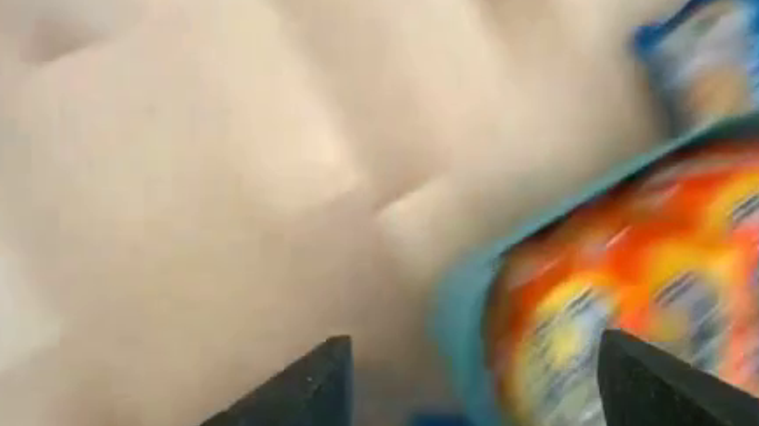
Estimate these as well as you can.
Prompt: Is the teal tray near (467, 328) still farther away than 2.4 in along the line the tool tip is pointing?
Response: Yep

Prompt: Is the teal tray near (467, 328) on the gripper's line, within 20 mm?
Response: Nope

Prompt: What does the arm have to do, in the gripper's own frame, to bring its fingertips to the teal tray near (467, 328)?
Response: 0.3 in to the right, 2.2 in down and 4.8 in forward

